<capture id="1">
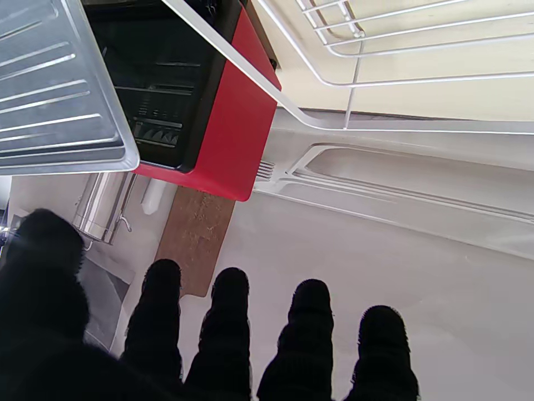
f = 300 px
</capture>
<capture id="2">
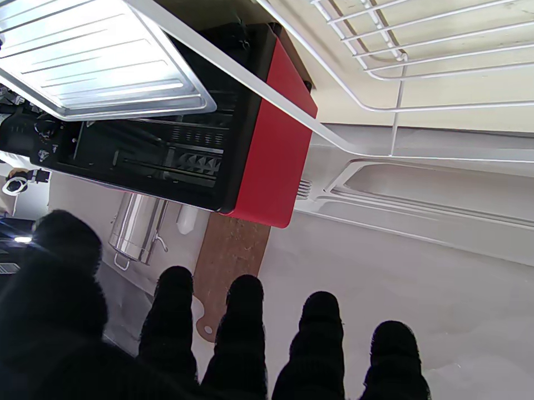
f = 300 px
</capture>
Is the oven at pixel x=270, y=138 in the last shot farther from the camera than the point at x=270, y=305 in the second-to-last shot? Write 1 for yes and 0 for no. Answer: 0
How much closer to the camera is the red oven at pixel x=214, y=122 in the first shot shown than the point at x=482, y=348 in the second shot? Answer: 13.3 cm
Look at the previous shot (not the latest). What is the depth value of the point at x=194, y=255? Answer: 58.4 cm
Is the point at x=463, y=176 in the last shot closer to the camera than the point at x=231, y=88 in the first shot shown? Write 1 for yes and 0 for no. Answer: 0
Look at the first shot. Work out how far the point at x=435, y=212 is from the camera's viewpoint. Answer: 48.0 cm
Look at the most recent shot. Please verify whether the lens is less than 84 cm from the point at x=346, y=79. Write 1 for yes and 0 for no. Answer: 1
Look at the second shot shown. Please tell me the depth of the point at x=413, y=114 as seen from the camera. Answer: 42.6 cm
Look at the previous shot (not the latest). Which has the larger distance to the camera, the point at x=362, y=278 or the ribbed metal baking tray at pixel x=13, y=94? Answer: the point at x=362, y=278
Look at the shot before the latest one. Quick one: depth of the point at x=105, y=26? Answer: 35.2 cm
